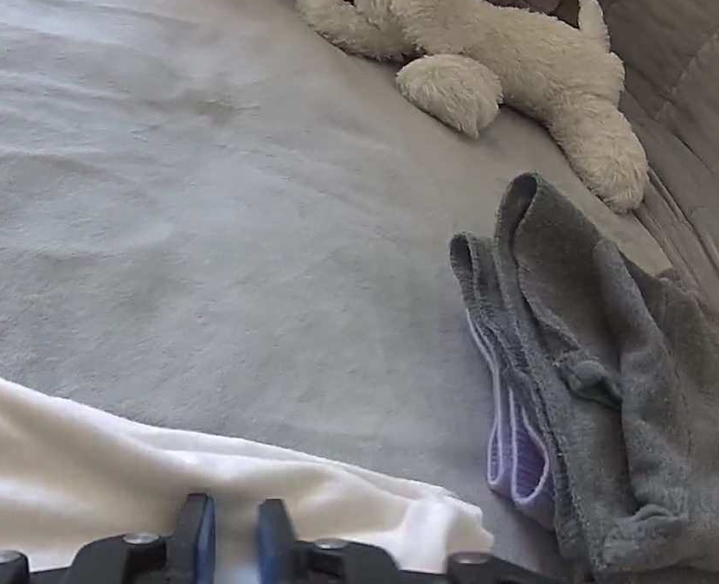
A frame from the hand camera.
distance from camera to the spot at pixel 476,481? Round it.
9 inches
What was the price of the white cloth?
The photo does not show its price.
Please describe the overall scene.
A soft grey surface holds a fluffy cream-coloured plush toy near the top and a pile of dark grey and lilac fabric on the right. A piece of white cloth lies across the bottom, where two dark gripper fingers are also visible.
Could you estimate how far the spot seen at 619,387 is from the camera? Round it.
9 inches
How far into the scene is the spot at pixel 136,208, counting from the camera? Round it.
9 inches
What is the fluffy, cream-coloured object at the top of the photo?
It appears to be a plush stuffed animal.
